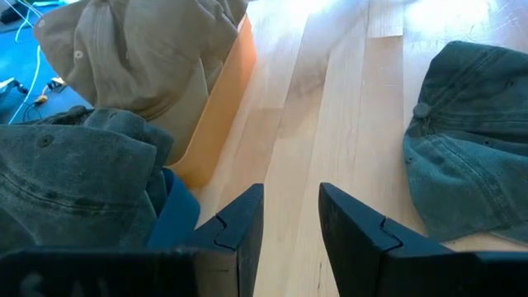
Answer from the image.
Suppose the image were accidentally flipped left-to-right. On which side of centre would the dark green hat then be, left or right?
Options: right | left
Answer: left
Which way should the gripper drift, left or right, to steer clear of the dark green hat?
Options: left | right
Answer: left
